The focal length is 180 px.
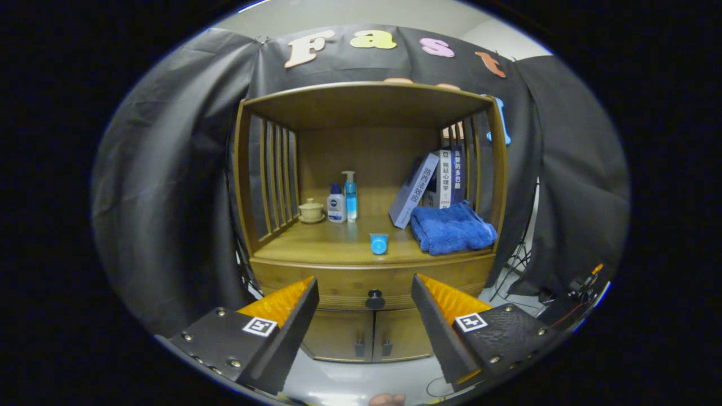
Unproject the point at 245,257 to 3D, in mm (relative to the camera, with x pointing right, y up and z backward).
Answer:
(-573, -256, -721)

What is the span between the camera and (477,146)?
385 millimetres

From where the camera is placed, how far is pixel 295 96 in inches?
11.36

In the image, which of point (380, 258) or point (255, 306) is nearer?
point (255, 306)

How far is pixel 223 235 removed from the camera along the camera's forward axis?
0.602m

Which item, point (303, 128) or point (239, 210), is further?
point (303, 128)

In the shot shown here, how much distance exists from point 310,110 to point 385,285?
49.5cm

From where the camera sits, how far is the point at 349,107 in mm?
393

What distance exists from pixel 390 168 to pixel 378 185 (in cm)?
8.3

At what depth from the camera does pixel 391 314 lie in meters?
0.356

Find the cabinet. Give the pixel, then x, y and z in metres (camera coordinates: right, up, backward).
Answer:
(369, 225), at (0.013, -0.052, -0.567)

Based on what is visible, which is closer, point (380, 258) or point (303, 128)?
point (380, 258)

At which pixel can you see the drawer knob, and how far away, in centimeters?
(374, 299), 31.9 centimeters

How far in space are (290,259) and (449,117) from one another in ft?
1.958

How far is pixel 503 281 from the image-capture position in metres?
0.865

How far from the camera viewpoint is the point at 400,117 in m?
0.483

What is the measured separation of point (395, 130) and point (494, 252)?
1.825 ft

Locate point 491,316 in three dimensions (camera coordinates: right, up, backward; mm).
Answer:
(64, -61, -61)

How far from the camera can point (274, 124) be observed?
1.395 ft
